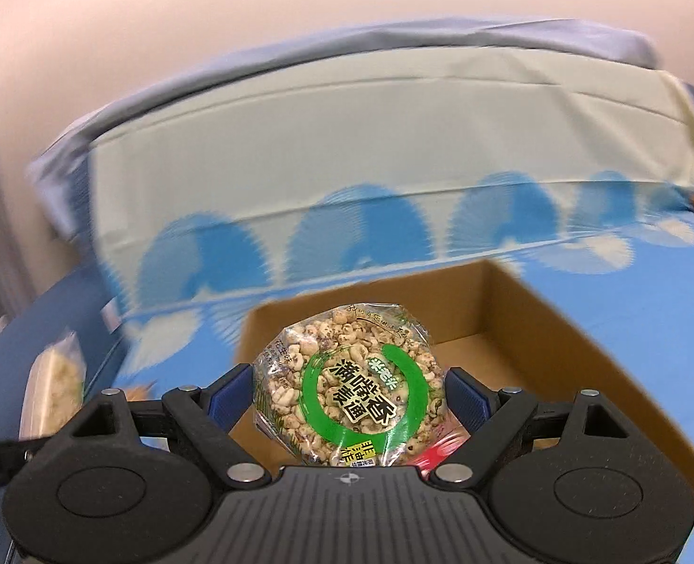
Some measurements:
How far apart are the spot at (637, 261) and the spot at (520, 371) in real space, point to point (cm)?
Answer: 43.9 cm
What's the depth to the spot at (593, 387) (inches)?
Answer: 8.3 in
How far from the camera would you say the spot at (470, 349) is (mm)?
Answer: 390 mm
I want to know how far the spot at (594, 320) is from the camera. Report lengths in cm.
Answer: 41.2 cm
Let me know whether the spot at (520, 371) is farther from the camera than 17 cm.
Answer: yes
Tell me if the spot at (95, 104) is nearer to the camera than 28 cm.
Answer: no
